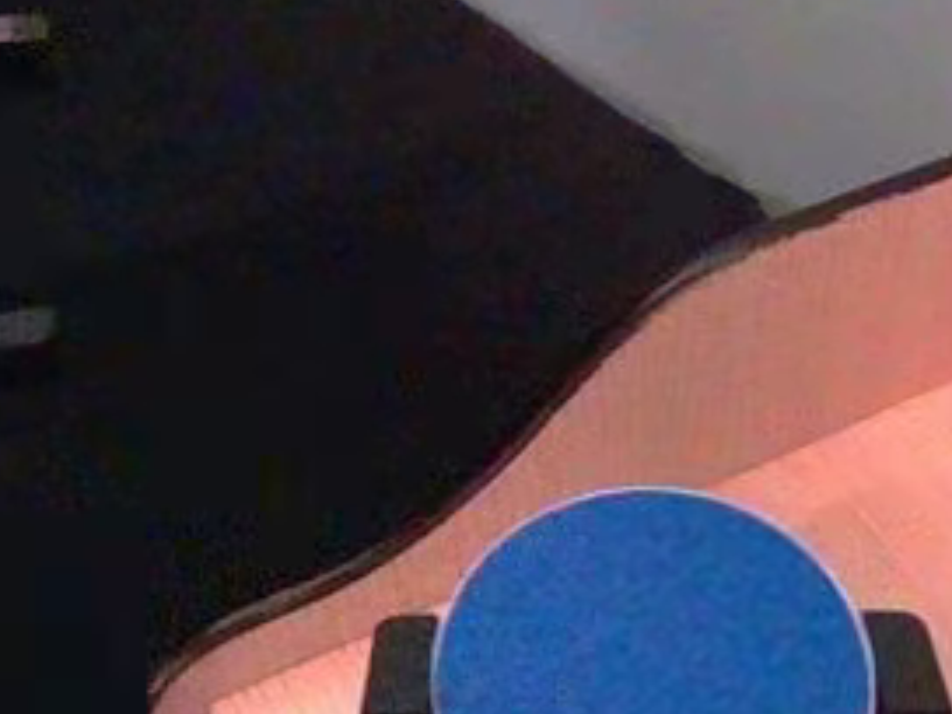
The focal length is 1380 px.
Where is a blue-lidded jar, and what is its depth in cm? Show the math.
Pixel: (652, 687)
Edges: (432, 689), (873, 689)
Span in pixels = 873 − 432 = 441 px
True span ≈ 4.6 cm
Distance from the camera = focal length × true span ÷ span in pixels = 1380 × 4.6 ÷ 441 = 14.4 cm
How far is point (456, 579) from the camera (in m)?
0.24
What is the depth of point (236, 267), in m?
0.47
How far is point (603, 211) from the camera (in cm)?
48.4
